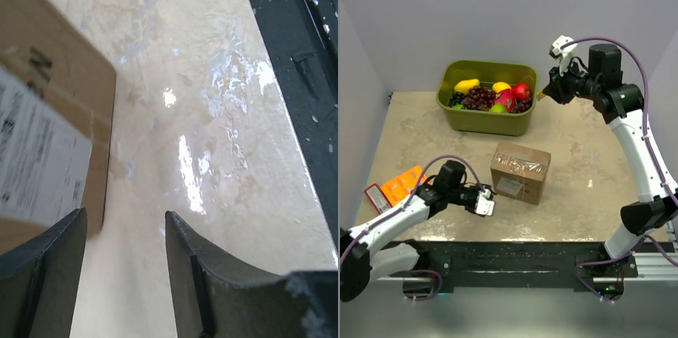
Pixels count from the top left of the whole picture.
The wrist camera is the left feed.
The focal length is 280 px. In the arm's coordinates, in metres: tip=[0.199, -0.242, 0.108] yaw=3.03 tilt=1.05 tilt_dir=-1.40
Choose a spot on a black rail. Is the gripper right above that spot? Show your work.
Black rail: pixel (326, 84)
Where the gripper would land: (179, 213)
Gap right in the picture ≈ 0.115 m
Gap up in the picture ≈ 0.096 m
Picture right, in the arm's axes = (cos(yaw), sin(yaw)) = (cos(3.03), sin(3.03)) = (-0.994, 0.111)
Picture up, in the arm's axes = (-sin(yaw), cos(yaw)) = (-0.111, -0.994)
Move = gap right × picture right + gap up × picture up = 0.115 × (-0.994, 0.111) + 0.096 × (-0.111, -0.994) = (-0.125, -0.083) m
New position = tip + move = (0.199, -0.242) + (-0.125, -0.083) = (0.074, -0.325) m
Distance to move = √((-0.125)² + (-0.083)²) = 0.150 m
Lined up (within 0.02 m)? 0.150 ≥ 0.02, so no
